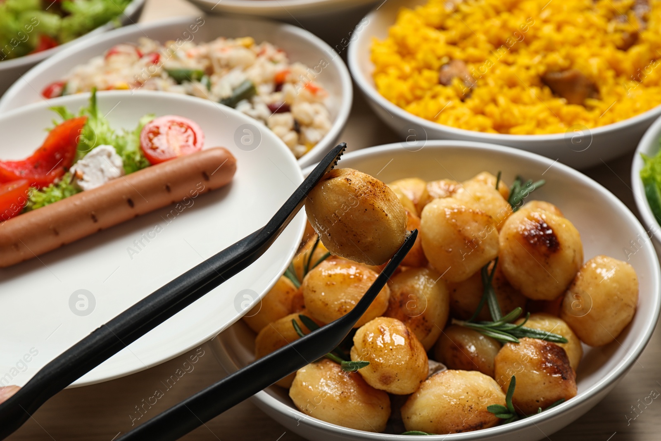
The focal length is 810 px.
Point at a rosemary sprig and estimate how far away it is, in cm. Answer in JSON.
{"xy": [500, 320], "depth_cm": 37.1}
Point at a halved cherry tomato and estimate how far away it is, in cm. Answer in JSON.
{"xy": [170, 138], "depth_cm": 44.0}
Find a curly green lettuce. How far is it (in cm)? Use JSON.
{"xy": [89, 143], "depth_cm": 43.8}
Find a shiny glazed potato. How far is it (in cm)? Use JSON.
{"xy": [453, 403], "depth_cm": 34.6}
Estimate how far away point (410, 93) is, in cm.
52.9
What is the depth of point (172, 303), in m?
0.283
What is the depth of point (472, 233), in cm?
36.9
